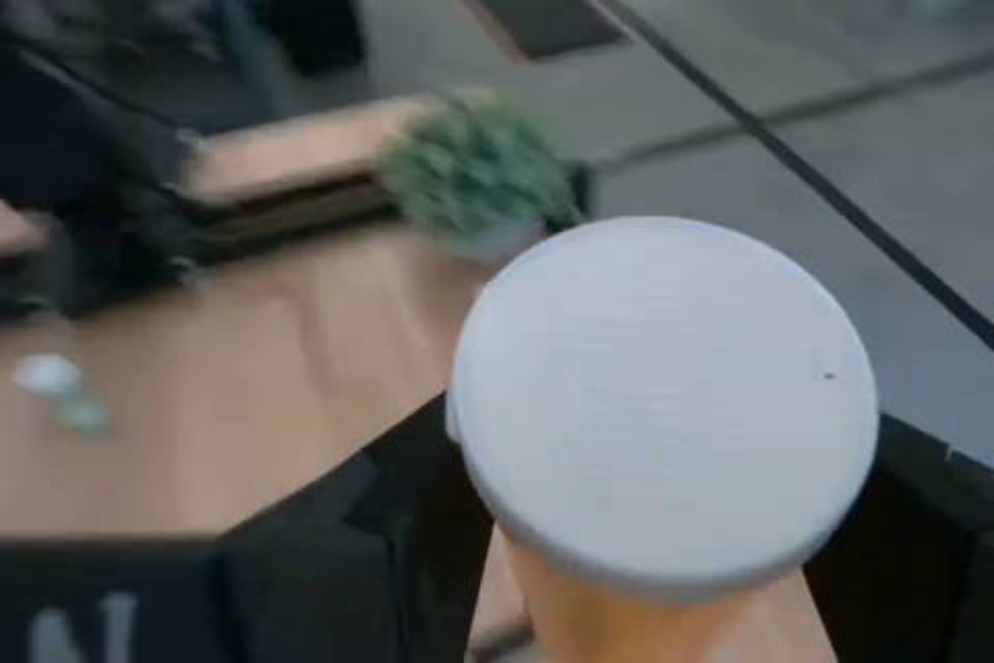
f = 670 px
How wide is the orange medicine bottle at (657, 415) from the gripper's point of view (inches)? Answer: approx. 1.9 in
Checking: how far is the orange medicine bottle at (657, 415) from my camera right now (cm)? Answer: approx. 7.6 cm
